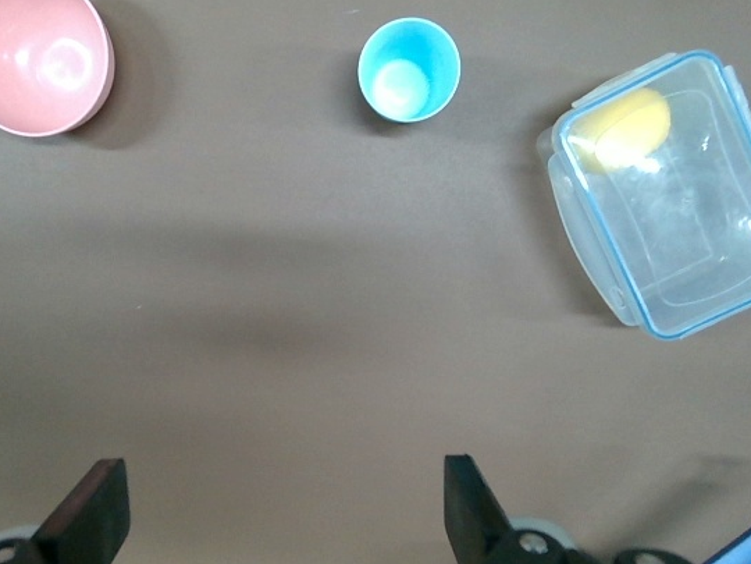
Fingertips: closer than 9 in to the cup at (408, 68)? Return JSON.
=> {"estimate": false}
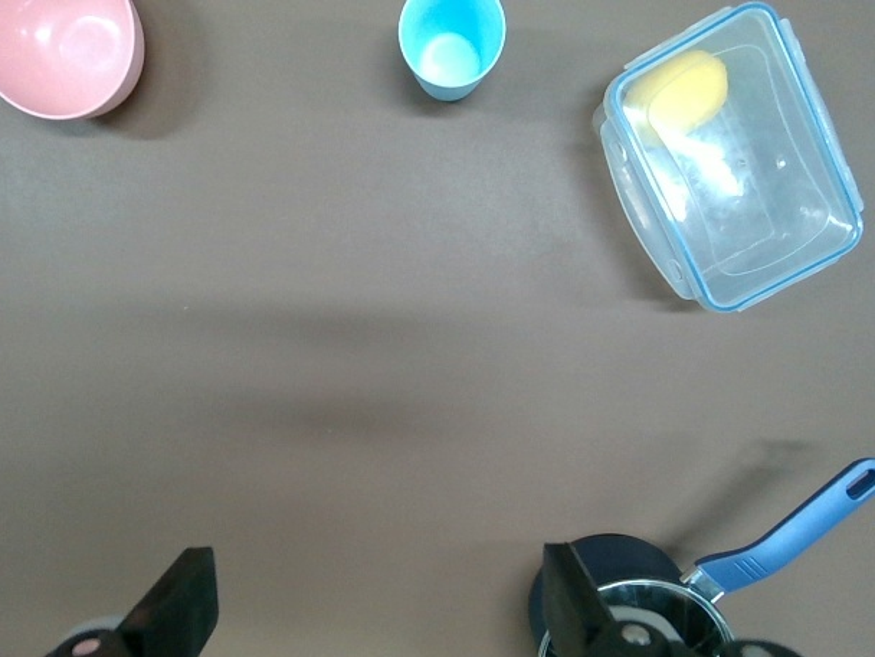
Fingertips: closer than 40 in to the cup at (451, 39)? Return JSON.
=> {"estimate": true}
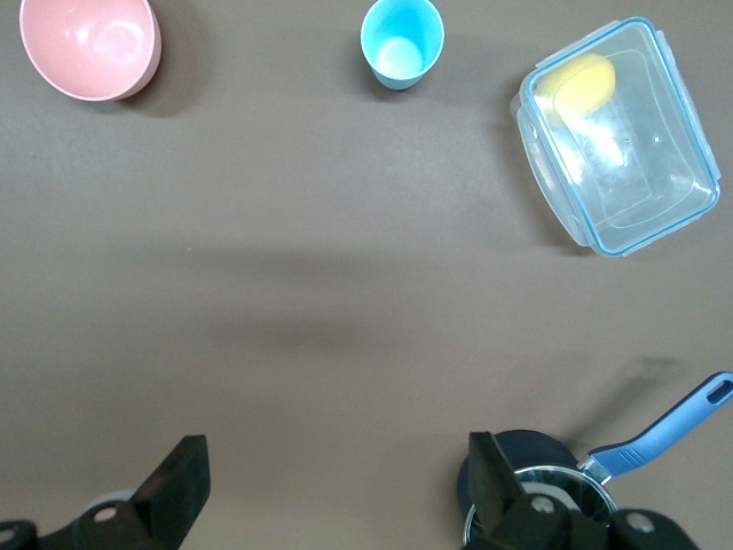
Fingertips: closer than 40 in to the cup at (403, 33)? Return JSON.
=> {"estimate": true}
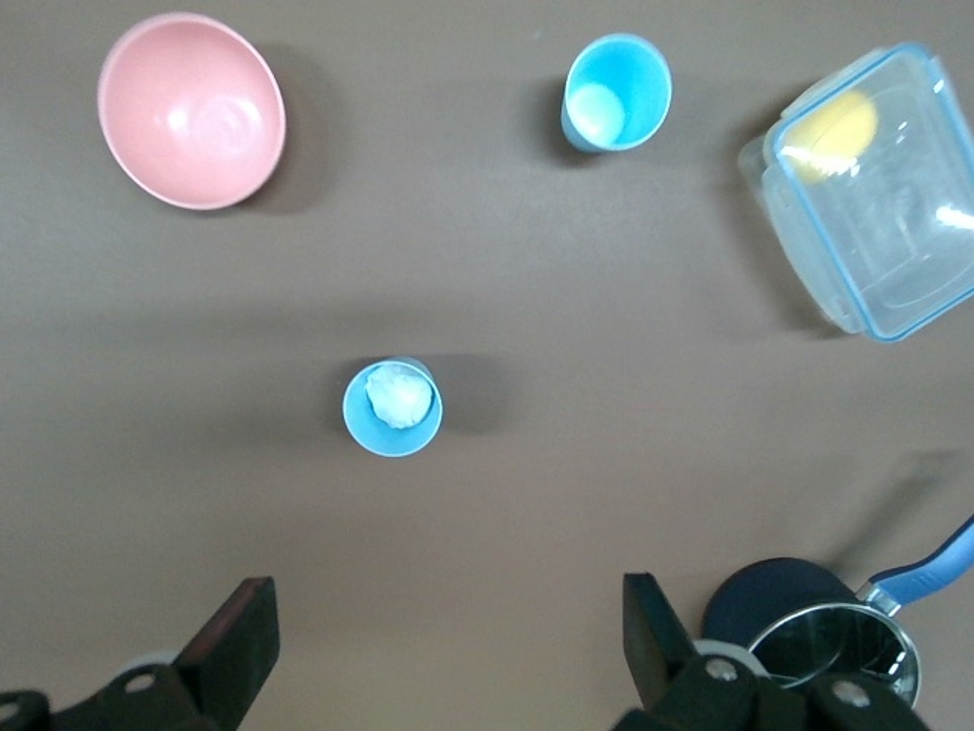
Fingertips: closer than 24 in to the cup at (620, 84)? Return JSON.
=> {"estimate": true}
